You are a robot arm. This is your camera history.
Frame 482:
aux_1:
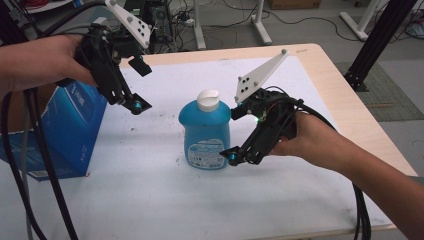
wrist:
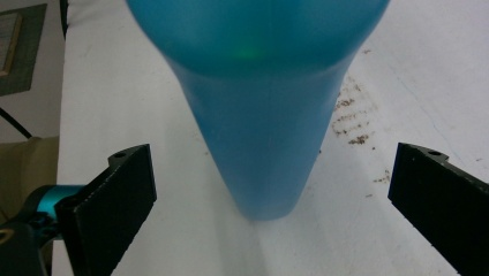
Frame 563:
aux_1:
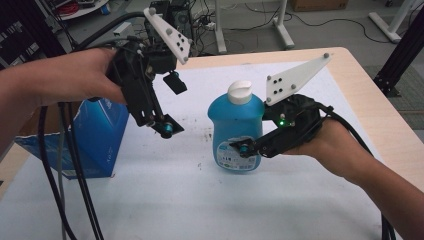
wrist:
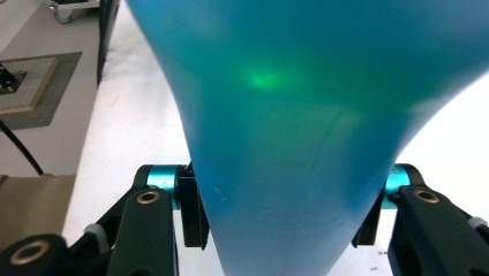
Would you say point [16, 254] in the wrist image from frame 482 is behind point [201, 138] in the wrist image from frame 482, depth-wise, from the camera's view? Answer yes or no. no
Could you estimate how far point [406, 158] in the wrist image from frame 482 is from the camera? The distance between the lens and point [406, 158] in the wrist image from frame 482 is 8.9 centimetres.
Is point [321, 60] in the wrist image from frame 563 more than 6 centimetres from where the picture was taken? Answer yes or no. no
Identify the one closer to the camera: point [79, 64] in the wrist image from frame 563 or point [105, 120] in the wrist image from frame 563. Between point [79, 64] in the wrist image from frame 563 and point [105, 120] in the wrist image from frame 563, the one closer to the camera is point [105, 120] in the wrist image from frame 563.
